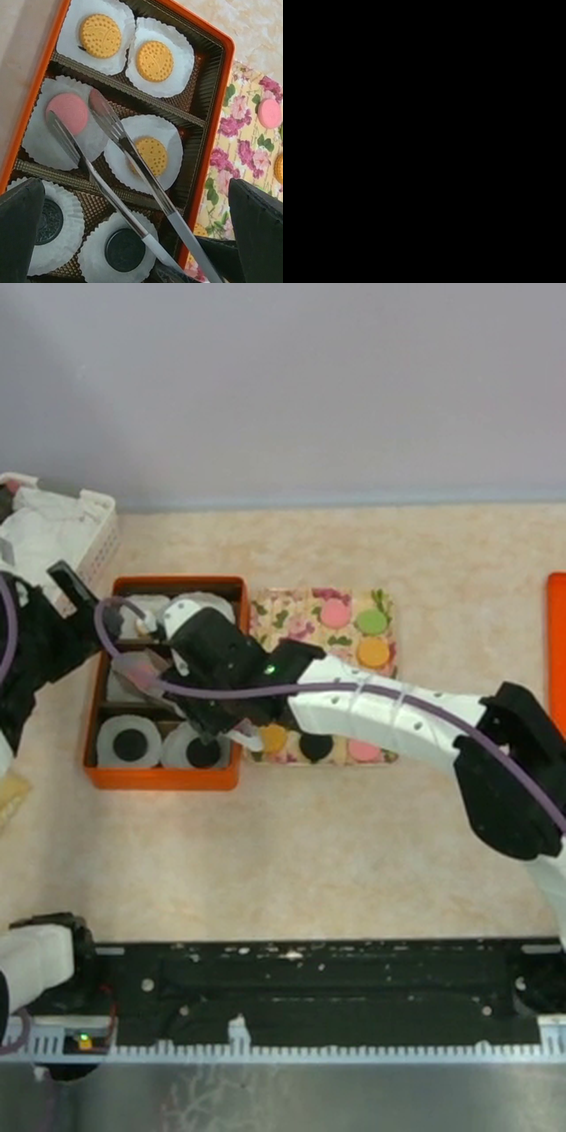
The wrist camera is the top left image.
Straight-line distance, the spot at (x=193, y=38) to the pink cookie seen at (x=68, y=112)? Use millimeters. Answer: approx. 177 mm
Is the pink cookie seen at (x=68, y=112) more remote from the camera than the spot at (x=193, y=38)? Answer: no
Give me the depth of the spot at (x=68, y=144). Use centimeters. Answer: approx. 33.8 cm
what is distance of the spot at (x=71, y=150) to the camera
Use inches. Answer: approx. 13.3 in
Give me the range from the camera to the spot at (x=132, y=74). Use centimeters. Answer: approx. 37.7 cm
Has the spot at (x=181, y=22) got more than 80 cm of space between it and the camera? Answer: no
